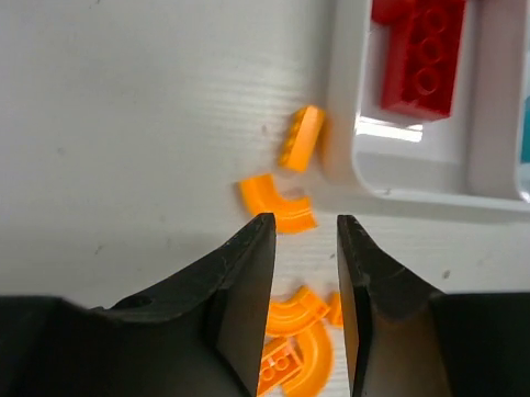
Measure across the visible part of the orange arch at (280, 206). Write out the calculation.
Physical size ≈ 4.3 cm
Endpoints: (240, 182), (314, 227)
Apparent size = √((314 − 240)² + (227 − 182)²) = 87 px
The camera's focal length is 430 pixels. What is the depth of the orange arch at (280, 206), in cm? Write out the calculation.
Depth = focal length × physical size ÷ apparent size = 430 × 4.3 ÷ 87 = 21.3 cm
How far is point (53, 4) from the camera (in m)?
0.182
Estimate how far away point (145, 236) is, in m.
0.192
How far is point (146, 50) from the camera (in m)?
0.194
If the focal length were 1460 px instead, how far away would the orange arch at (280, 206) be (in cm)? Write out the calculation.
Depth = focal length × physical size ÷ apparent size = 1460 × 4.3 ÷ 87 = 72.2 cm
